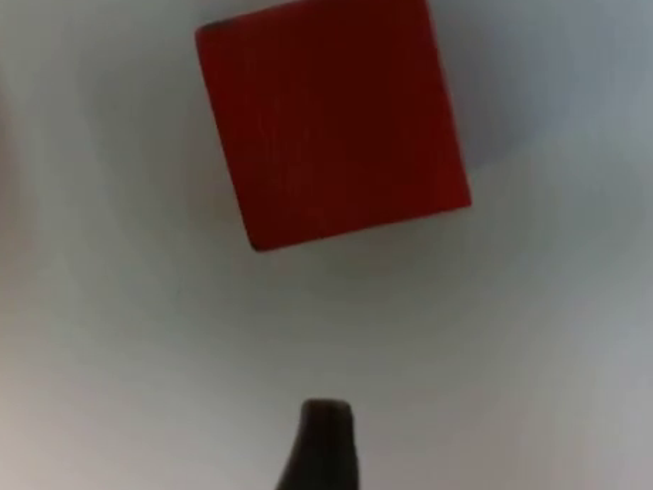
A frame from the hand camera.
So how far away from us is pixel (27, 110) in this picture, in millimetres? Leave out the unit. 244
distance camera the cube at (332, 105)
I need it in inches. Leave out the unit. 7.1
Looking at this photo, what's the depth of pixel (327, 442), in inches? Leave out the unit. 4.0
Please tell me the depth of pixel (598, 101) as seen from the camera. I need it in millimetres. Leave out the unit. 221
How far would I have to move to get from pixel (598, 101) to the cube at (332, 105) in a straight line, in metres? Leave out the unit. 0.078
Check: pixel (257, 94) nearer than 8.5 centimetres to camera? No.
